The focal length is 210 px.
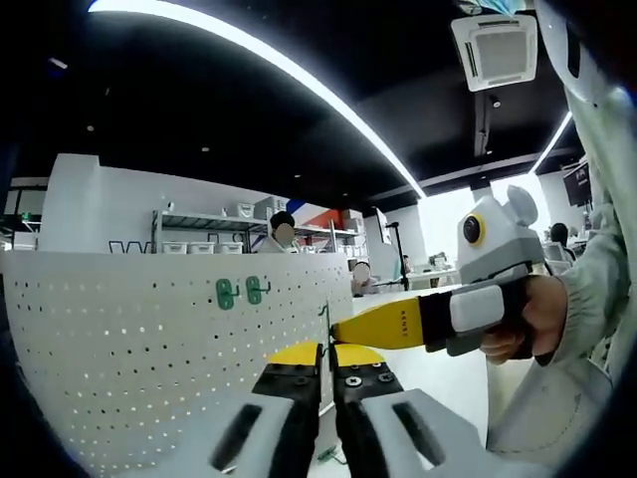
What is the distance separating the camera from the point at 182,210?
91.67 inches

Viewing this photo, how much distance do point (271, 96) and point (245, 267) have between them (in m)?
2.17

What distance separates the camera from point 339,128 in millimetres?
2516

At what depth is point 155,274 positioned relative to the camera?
7.58 inches

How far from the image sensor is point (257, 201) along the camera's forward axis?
3.39m

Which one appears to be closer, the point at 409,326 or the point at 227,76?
the point at 409,326

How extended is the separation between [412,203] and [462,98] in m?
3.72

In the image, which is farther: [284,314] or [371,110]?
[371,110]

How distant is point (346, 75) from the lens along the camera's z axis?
65.32 inches

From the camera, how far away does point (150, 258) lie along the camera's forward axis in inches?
7.48

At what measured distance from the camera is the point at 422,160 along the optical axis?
11.884ft

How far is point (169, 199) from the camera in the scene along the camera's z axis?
2184 millimetres

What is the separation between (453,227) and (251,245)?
4854 mm

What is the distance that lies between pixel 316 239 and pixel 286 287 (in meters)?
4.09

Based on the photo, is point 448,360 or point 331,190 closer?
point 448,360

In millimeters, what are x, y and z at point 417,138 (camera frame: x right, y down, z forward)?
(1560, -1725, 2924)

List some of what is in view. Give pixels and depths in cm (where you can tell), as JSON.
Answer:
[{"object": "pale tabletop", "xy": [438, 368], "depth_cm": 45.2}, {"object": "thin metal hook wire", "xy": [325, 317]}, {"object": "white perforated mounting plate", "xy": [130, 368]}]

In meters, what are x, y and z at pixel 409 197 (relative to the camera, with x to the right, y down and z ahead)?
(2.341, -1.240, 5.283)
